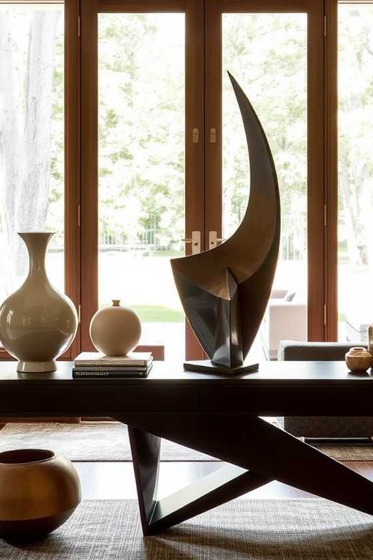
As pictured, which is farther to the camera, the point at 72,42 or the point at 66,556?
the point at 72,42

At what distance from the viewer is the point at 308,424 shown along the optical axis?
453 cm

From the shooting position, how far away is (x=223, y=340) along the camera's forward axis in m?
3.27

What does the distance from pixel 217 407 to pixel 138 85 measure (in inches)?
109

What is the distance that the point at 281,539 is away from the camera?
129 inches

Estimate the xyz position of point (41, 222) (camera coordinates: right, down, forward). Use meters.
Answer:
(-0.95, -0.37, 5.35)

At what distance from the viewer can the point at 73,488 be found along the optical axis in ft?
10.5

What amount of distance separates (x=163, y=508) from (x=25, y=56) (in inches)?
125

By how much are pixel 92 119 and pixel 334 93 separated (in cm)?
157

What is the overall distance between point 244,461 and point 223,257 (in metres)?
0.80

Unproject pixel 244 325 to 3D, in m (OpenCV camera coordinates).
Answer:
(0.23, 0.18, 3.26)

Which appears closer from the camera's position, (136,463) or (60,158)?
(136,463)

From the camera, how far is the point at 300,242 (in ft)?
17.4

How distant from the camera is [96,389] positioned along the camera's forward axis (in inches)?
125

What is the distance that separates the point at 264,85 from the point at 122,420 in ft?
9.30

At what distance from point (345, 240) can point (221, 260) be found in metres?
2.24

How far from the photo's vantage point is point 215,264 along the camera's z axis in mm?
3264

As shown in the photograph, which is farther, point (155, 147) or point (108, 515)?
point (155, 147)

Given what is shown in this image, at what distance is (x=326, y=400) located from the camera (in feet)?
10.3

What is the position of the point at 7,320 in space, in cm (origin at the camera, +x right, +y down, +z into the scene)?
(-70, 16, 323)

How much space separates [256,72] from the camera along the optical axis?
207 inches
